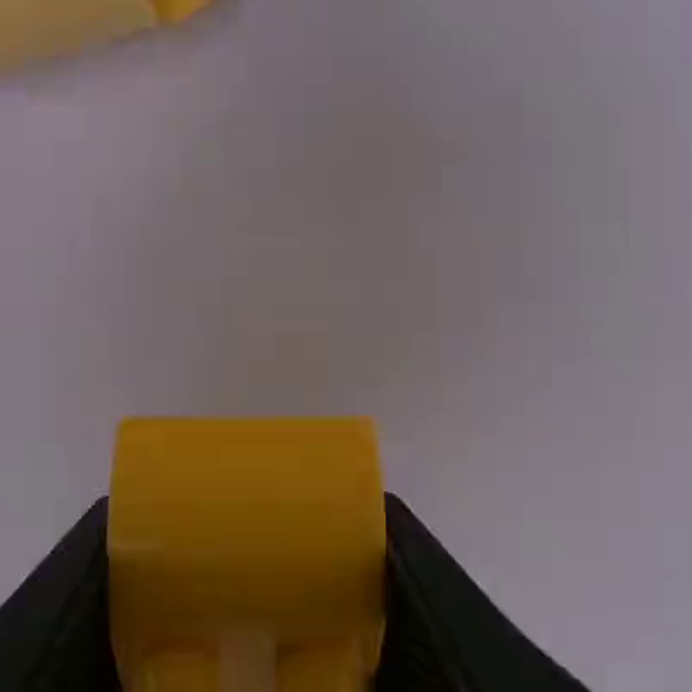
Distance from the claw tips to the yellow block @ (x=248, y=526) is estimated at 1.8 centimeters.
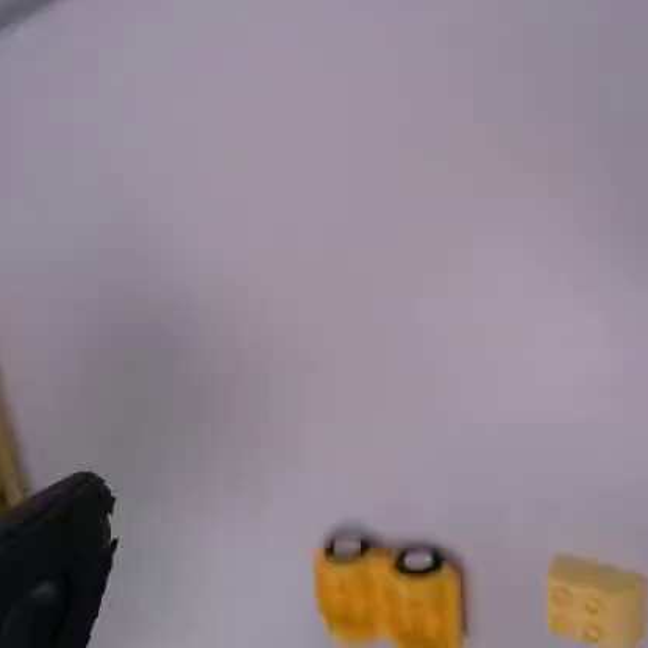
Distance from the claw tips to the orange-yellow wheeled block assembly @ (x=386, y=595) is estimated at 30.7 centimeters.
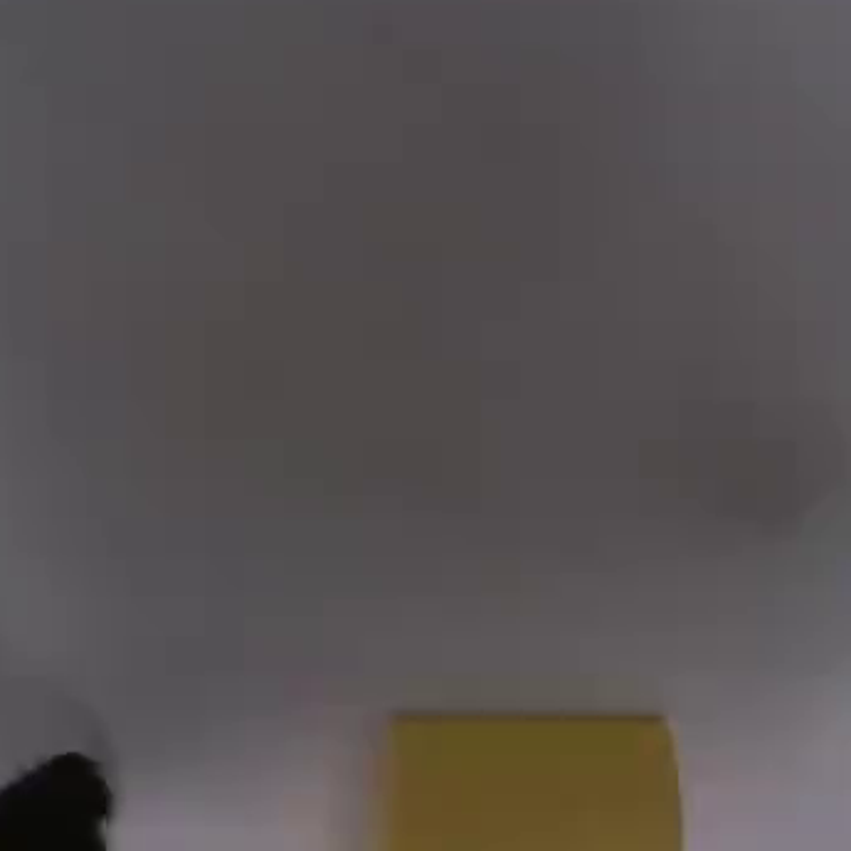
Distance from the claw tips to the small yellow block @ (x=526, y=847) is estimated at 0.8 centimeters.
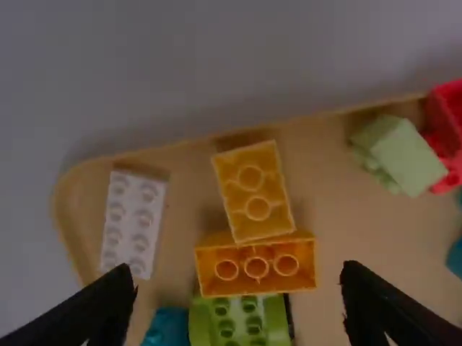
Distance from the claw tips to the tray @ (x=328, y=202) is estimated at 9.1 centimeters.
